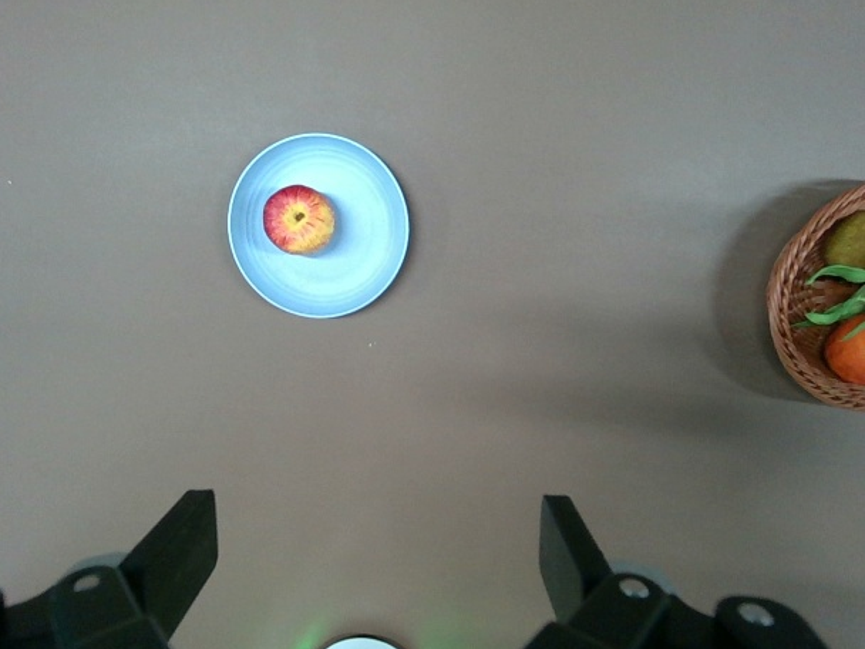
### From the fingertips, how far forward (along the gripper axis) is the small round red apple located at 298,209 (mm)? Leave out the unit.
412

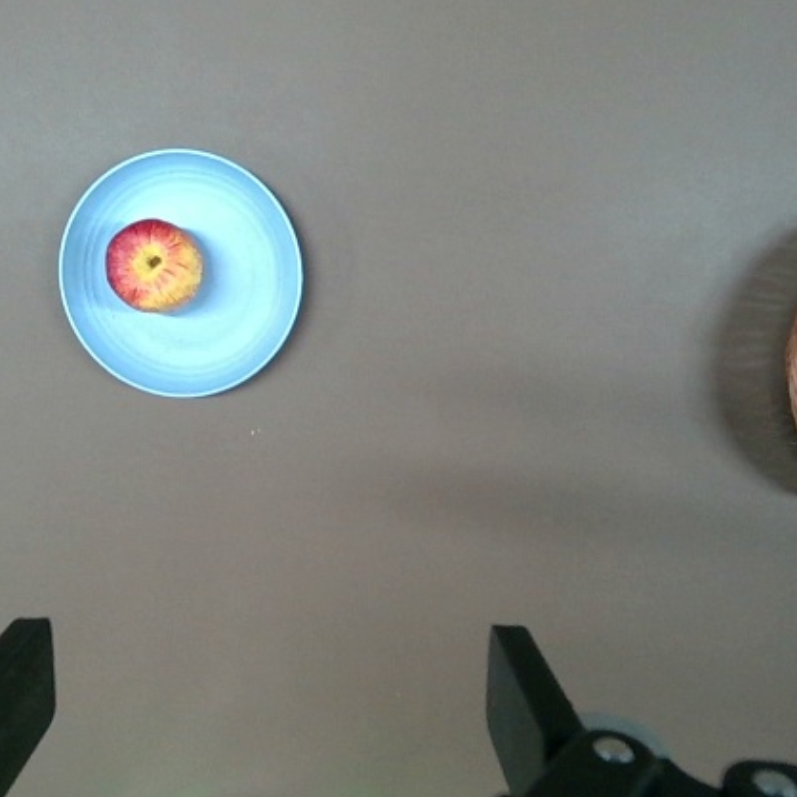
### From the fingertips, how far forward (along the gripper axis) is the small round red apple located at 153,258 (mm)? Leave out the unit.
410

